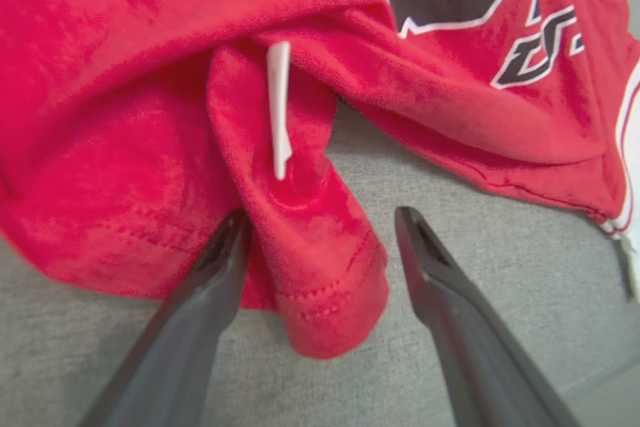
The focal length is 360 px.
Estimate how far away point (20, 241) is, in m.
0.078
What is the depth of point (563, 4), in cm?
15.9
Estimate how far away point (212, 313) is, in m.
0.075
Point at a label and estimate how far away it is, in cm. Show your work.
Pixel: (279, 110)
Edges: (278, 43), (280, 180)
Size in pixels = √((280 - 278)² + (180 - 43)²) = 137 px
Actual size ≈ 3.5 cm
Distance = focal length × actual size / size in pixels = 360 × 3.5 / 137 = 9.2 cm
